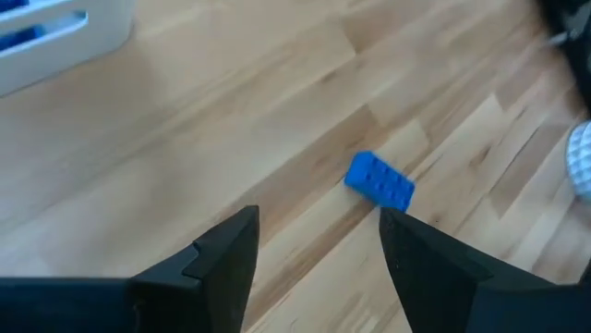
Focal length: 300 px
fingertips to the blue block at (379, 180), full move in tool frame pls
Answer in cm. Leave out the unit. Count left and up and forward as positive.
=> (-6.2, -4.5, 15.0)
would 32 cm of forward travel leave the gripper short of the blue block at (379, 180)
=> no
